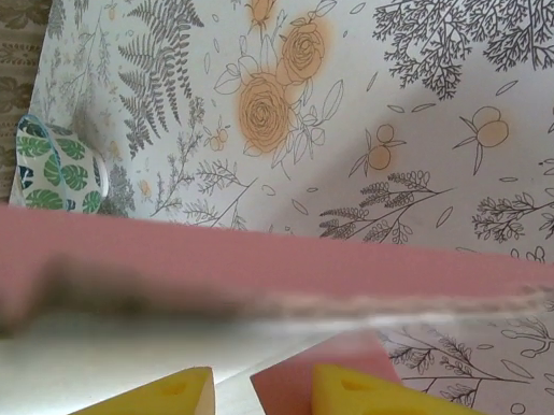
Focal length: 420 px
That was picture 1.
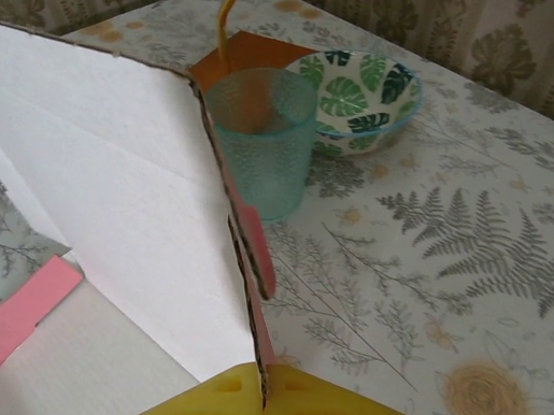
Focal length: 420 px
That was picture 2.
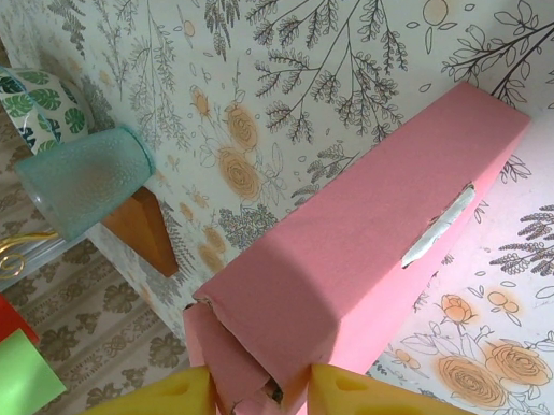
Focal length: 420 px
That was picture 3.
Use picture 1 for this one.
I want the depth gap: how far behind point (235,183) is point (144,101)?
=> 5.9 cm
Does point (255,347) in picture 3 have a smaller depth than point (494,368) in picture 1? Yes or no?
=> yes
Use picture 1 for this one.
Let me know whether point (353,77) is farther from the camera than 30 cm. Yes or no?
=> no
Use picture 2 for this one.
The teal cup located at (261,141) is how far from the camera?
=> 25.5 cm
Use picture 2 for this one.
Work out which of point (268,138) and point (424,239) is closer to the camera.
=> point (268,138)
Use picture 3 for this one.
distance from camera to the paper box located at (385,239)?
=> 10.9 cm
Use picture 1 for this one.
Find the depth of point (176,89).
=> 29.2 cm
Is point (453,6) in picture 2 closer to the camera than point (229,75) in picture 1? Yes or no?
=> no
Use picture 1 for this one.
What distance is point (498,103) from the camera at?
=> 15.6 cm
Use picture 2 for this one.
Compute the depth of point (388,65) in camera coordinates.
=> 38.6 cm
